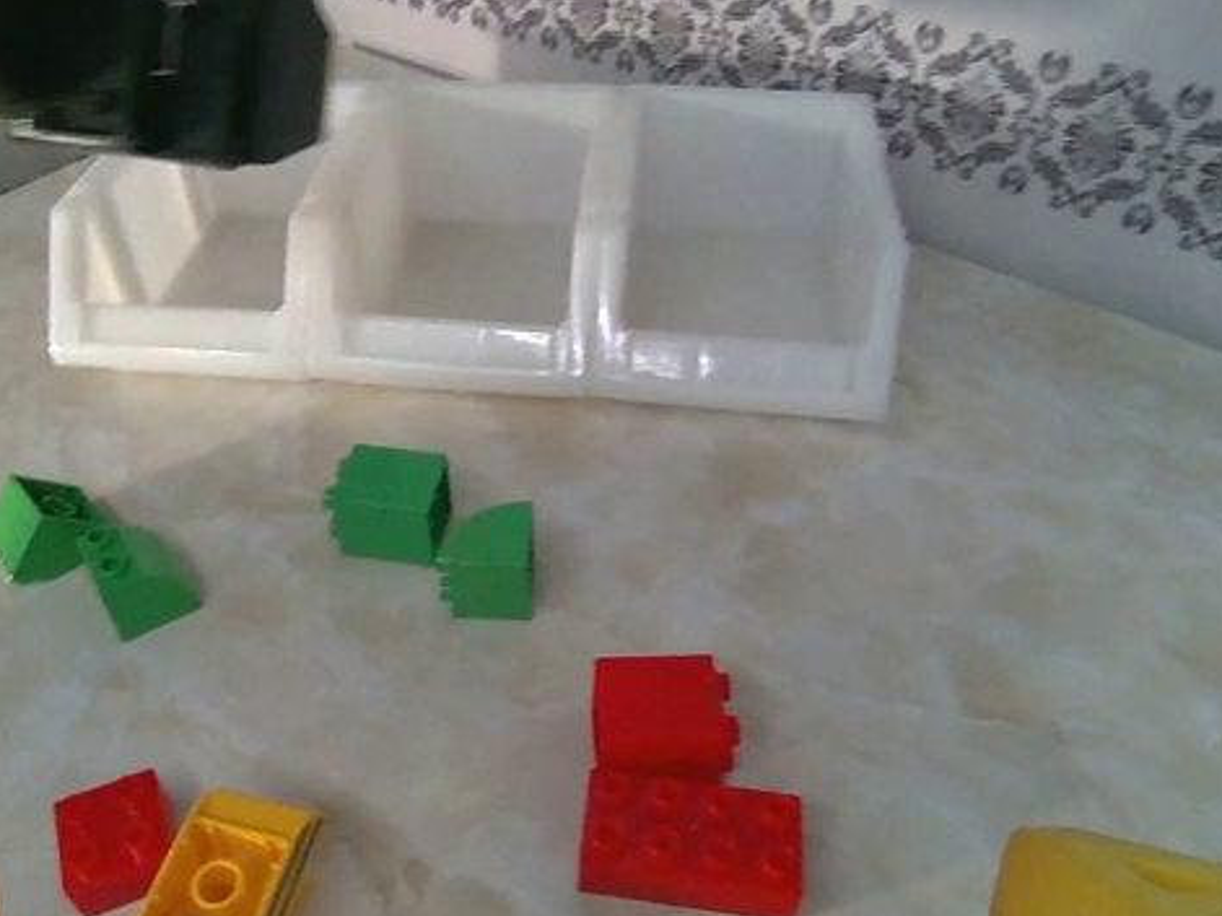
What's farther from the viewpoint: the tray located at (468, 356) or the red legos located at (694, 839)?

tray

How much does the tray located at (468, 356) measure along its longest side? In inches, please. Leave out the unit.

14.5

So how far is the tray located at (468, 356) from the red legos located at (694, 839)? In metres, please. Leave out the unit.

0.220

